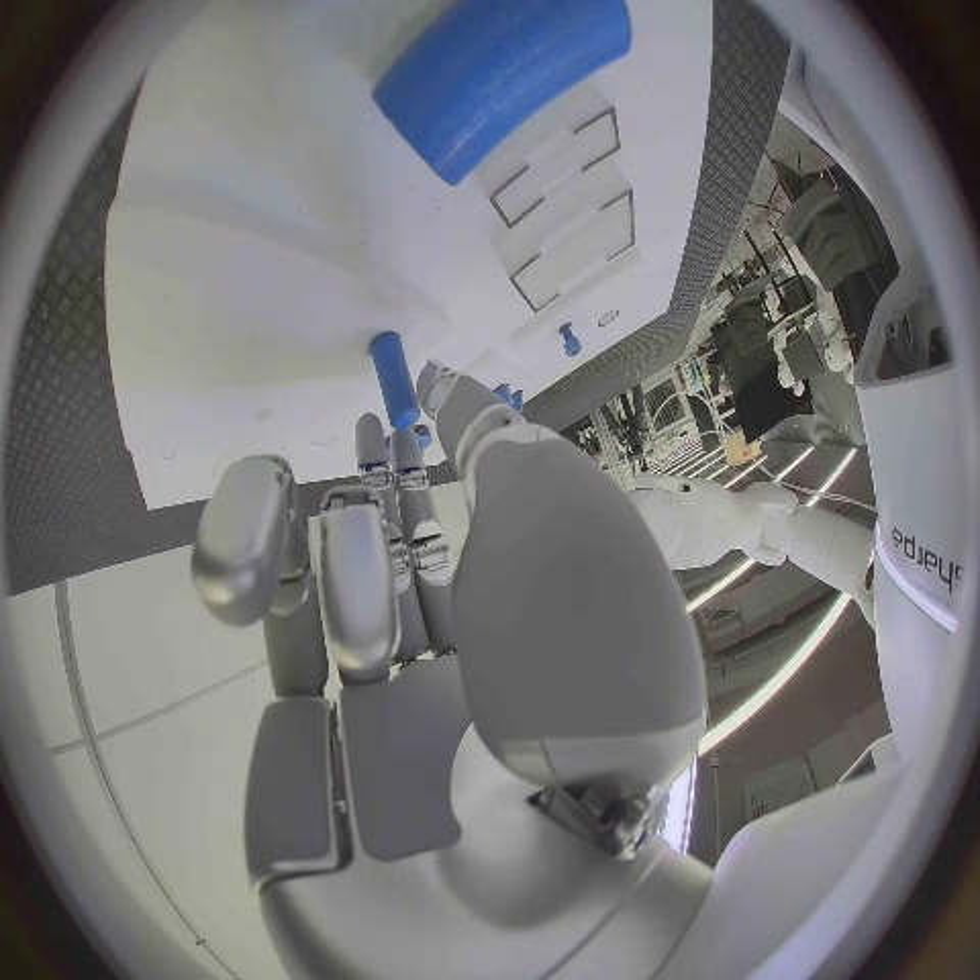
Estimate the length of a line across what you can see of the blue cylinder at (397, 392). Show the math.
Real size: about 4.3 cm
Edges: (382, 332), (407, 427)
Size in the image = sqrt((407 - 382)^2 + (427 - 332)^2) = 98 px
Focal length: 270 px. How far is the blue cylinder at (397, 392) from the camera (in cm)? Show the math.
Distance = focal length * real size / size in the image = 270 * 4.3 / 98 = 11.8 cm
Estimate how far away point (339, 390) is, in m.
0.15
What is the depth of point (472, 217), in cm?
9.4
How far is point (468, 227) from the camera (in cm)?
9.9
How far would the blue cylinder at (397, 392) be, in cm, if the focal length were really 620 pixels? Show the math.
Distance = focal length * real size / size in the image = 620 * 4.3 / 98 = 27.2 cm
